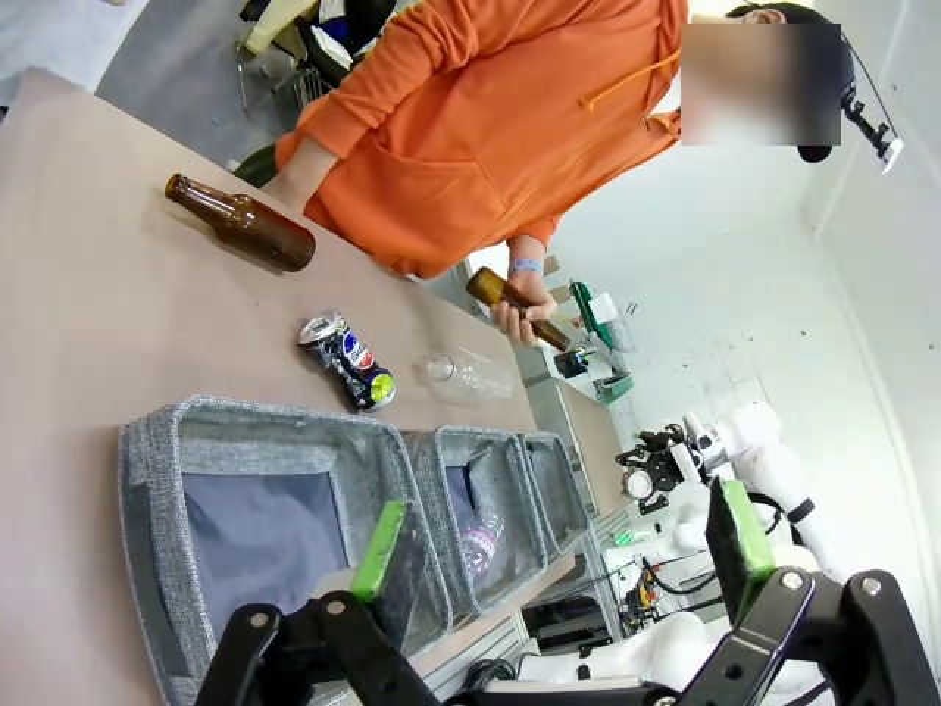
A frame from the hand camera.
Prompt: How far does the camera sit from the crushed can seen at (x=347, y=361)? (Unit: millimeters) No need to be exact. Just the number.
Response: 598

